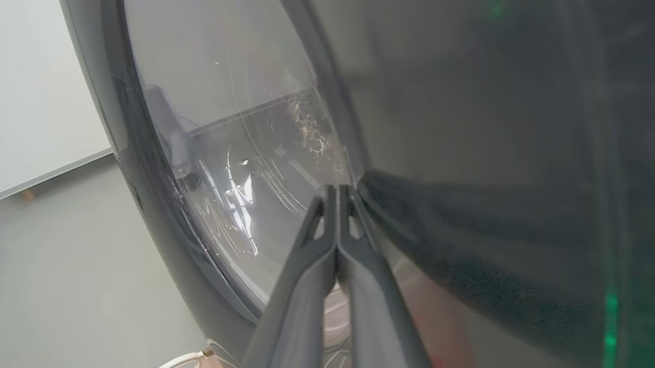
How far back from the lens is the spot at (x=50, y=220)?
1: 0.932 m
2: 0.451 m
1

Is the spot at (x=36, y=197) in excess of 2 m from the lens?
1: No
2: Yes
1

does the spot at (x=55, y=224) exceed 0.41 m in distance from the camera
1: No
2: Yes
2

